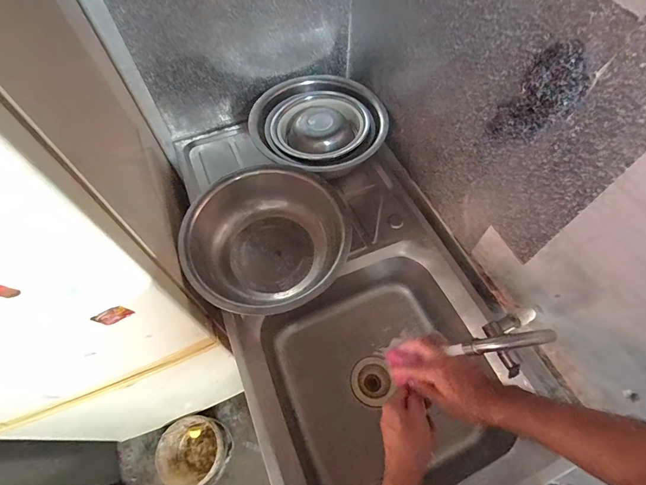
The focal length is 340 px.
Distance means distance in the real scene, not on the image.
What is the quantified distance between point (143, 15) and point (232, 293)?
0.598 m

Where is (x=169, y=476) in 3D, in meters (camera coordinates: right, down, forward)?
(-0.517, 0.786, 1.141)

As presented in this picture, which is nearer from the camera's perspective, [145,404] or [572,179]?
[572,179]

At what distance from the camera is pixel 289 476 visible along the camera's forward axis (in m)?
0.565

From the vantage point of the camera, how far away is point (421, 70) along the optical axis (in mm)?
688

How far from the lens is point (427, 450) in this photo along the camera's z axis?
16.87 inches

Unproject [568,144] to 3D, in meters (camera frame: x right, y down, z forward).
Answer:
(0.325, -0.130, 0.450)

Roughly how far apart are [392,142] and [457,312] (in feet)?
1.542

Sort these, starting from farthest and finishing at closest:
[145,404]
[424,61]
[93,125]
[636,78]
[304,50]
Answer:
[145,404] → [304,50] → [424,61] → [93,125] → [636,78]

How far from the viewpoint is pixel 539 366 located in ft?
2.173

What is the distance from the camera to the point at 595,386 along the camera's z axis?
0.543m

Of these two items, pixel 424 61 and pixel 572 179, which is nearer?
pixel 572 179

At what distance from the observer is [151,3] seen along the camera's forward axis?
68.7cm

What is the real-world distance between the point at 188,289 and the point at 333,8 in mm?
763

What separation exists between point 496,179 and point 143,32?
77.1 centimetres

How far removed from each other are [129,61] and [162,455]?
1.202 metres

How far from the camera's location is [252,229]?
83.5cm

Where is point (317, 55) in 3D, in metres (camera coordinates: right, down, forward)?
(-0.014, -0.514, 0.933)

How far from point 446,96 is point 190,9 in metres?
0.569

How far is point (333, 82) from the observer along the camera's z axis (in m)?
0.924

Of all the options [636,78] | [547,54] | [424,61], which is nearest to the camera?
[636,78]

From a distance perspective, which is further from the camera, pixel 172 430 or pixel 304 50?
pixel 172 430

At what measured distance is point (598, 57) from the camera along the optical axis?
0.380m
